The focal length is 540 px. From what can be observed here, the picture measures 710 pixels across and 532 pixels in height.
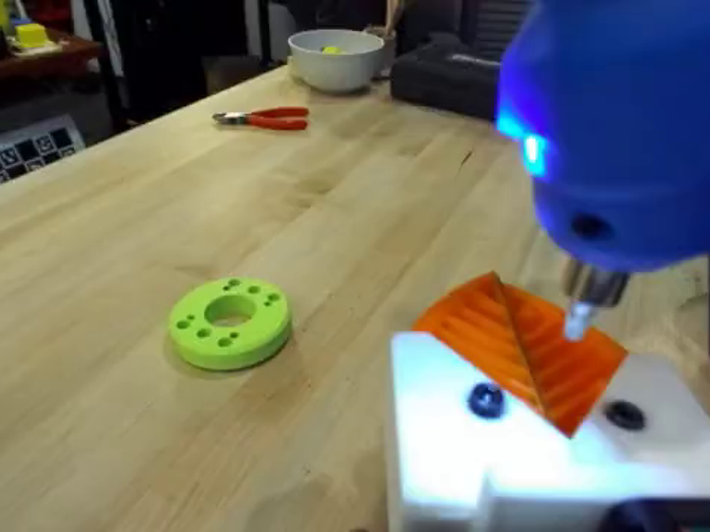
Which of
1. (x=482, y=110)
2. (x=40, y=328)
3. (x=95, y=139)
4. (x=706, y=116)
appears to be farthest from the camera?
(x=95, y=139)

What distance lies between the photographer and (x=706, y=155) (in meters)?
0.072

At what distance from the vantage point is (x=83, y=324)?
0.418 m

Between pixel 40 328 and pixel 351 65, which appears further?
pixel 351 65

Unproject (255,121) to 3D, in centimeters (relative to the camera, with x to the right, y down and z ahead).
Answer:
(-13.8, -20.0, 75.1)

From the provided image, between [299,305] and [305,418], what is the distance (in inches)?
4.54

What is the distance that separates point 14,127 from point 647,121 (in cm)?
371.1

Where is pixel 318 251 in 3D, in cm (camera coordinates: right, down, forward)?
(-3.4, -1.3, 50.5)

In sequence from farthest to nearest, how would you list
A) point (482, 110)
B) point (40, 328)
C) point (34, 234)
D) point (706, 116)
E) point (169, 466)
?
point (482, 110), point (34, 234), point (40, 328), point (169, 466), point (706, 116)

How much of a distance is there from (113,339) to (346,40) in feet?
2.269

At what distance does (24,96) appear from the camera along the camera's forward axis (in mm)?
3526

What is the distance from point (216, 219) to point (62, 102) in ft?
11.589

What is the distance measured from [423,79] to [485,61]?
0.331ft

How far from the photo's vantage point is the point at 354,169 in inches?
25.63

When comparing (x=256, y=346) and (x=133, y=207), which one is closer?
(x=256, y=346)

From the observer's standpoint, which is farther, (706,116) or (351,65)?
(351,65)

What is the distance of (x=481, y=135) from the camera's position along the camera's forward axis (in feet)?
2.450

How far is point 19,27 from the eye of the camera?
143.8 cm

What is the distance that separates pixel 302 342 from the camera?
1.335 ft

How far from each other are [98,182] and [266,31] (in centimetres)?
194.7

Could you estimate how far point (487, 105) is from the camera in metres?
0.773

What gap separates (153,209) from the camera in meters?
0.563

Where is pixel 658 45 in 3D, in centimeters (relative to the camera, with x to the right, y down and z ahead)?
(3.7, -2.7, 6.5)
